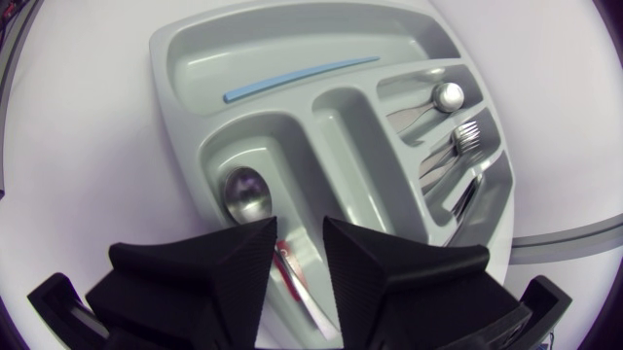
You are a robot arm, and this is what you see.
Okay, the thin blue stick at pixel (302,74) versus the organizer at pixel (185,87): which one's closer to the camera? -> The organizer.
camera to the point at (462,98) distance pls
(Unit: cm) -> 24.4 cm.
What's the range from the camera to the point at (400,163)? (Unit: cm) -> 13.2 cm.
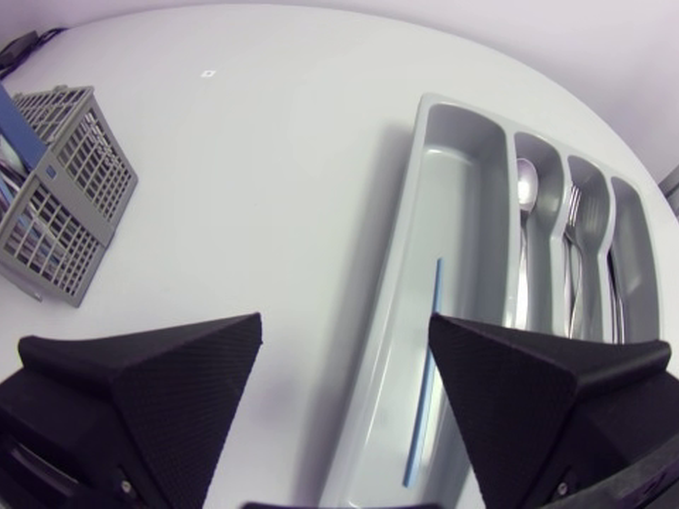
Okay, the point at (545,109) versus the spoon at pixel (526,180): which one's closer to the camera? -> The spoon at pixel (526,180).
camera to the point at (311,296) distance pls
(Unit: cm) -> 23.8 cm.
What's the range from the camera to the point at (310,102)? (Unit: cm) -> 33.1 cm.
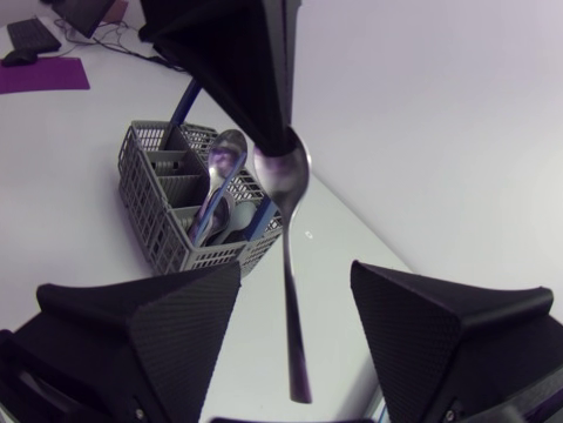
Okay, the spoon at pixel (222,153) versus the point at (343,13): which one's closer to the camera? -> The spoon at pixel (222,153).
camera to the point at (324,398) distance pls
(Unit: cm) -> 29.4 cm.
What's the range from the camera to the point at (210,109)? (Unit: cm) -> 77.4 cm.
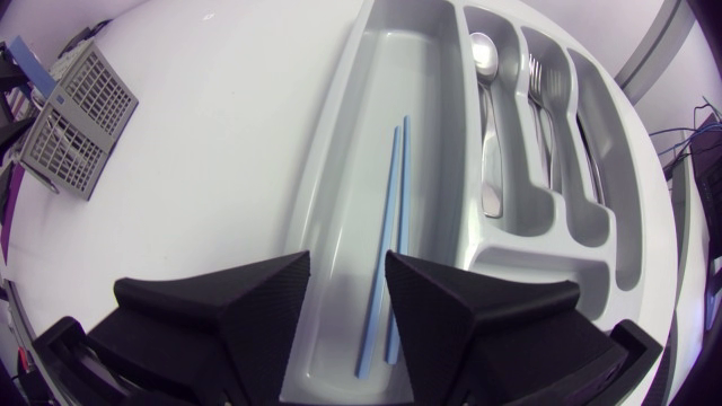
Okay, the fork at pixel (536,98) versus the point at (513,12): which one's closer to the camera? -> The fork at pixel (536,98).
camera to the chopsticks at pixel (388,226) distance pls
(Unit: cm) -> 16.3 cm.
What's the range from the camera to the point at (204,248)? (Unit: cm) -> 16.2 cm.
